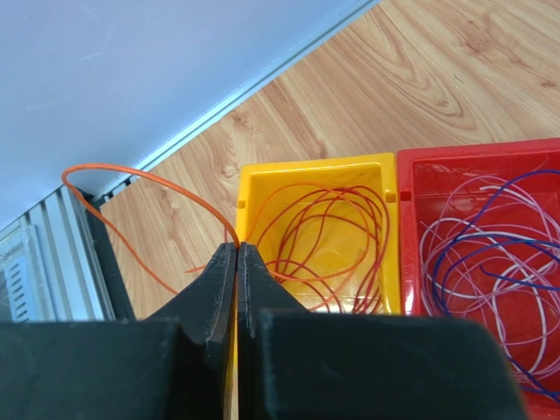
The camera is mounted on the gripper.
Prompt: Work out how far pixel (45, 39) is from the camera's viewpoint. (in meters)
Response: 0.332

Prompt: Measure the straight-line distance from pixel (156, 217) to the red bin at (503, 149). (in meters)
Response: 0.332

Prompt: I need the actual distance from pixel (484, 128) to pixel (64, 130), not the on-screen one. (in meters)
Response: 0.433

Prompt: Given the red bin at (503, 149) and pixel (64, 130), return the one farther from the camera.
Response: pixel (64, 130)

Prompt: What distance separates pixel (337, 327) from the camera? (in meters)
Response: 0.034

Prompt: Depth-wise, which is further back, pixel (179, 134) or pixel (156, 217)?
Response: pixel (179, 134)

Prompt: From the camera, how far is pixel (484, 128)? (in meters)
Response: 0.348

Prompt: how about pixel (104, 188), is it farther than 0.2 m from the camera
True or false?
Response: True.

